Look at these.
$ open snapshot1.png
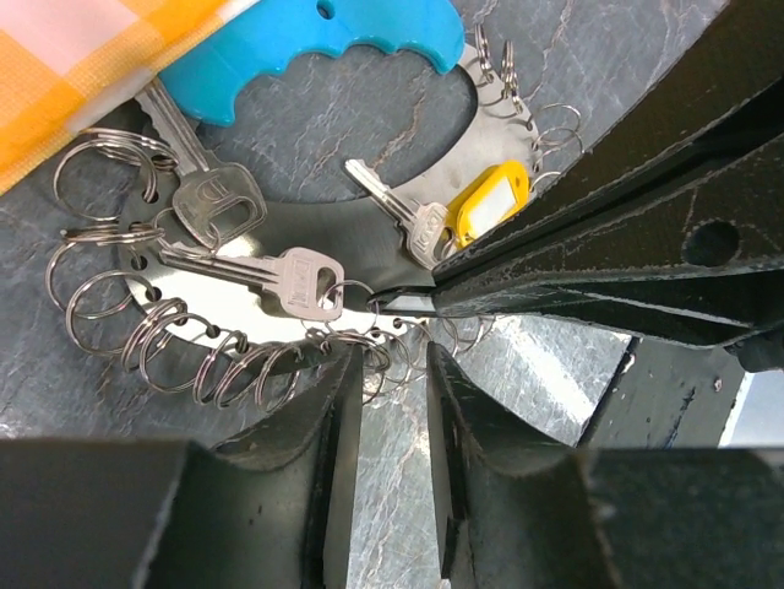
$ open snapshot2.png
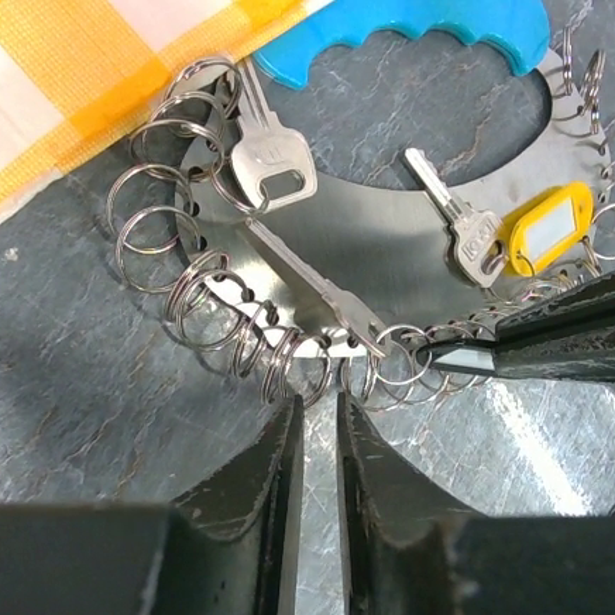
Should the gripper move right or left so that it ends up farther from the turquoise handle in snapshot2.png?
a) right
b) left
b
